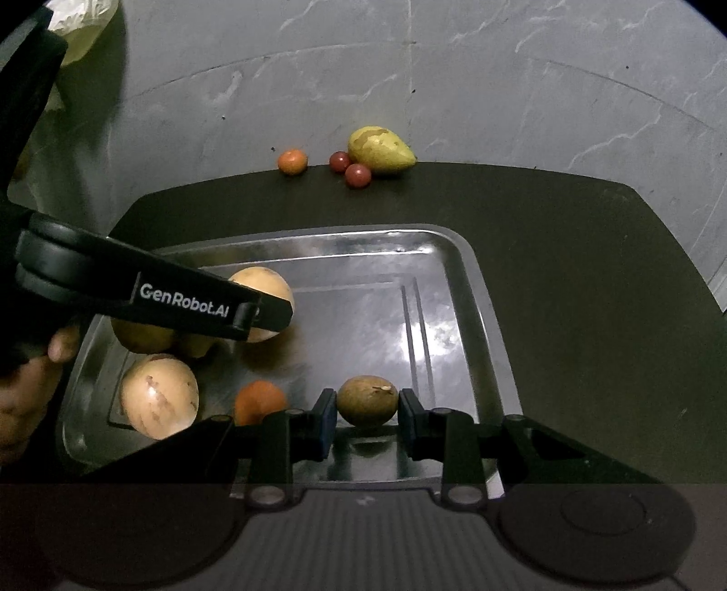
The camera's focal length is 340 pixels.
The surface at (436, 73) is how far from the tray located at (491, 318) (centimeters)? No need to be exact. 26
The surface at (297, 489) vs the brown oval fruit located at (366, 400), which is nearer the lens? surface at (297, 489)
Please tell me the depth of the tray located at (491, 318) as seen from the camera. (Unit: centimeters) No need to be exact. 19
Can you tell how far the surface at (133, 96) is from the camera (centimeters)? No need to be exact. 25
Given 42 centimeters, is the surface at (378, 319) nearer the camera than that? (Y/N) Y
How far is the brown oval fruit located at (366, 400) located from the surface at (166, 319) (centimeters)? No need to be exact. 8
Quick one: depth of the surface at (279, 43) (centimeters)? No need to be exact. 24
